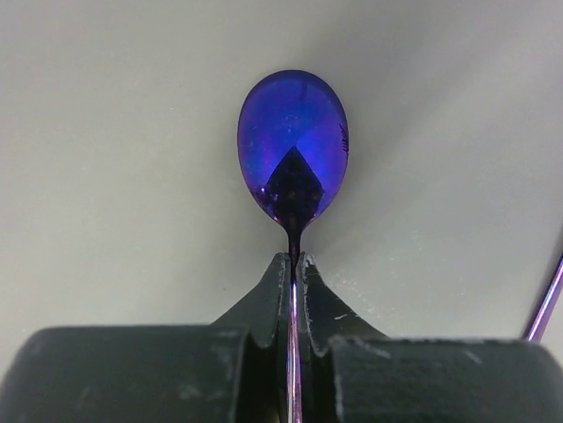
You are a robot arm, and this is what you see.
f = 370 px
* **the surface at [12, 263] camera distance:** 162 mm
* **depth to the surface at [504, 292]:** 153 mm
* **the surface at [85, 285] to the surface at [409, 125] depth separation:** 27 mm
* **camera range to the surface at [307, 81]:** 128 mm
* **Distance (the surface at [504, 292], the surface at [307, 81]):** 120 mm
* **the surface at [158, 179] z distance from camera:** 148 mm
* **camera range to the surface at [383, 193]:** 144 mm
